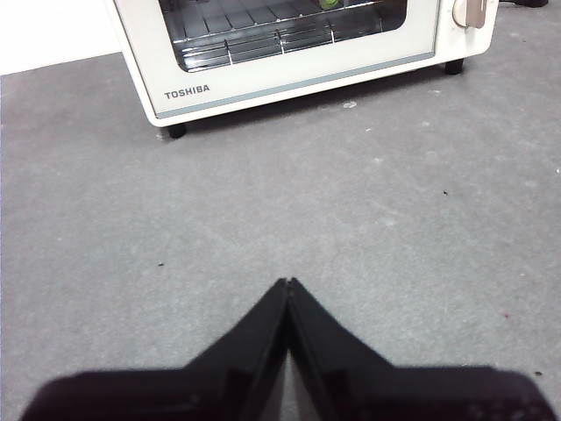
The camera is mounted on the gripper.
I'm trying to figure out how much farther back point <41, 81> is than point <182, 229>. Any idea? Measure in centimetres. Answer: 29.1
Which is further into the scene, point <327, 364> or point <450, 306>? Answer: point <450, 306>
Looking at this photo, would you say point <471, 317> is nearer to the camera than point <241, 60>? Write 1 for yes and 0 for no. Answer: 1
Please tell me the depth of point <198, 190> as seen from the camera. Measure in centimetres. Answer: 34.5
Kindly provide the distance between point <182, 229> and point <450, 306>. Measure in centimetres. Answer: 19.7
